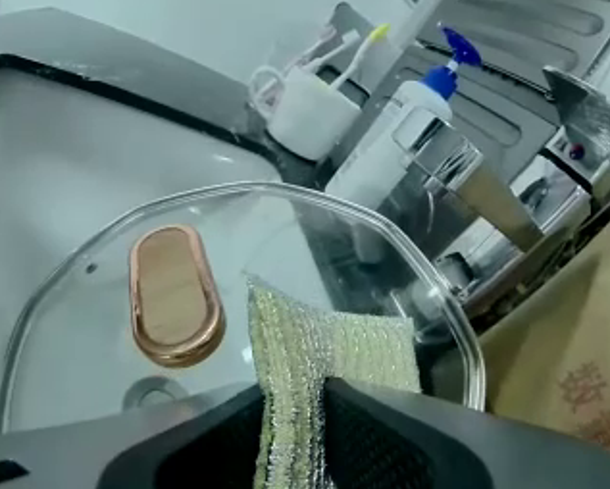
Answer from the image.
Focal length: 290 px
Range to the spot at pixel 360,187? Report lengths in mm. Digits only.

264

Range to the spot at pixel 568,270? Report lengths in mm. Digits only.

179

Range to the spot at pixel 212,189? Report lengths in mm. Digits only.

265

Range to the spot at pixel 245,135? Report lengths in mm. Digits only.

313

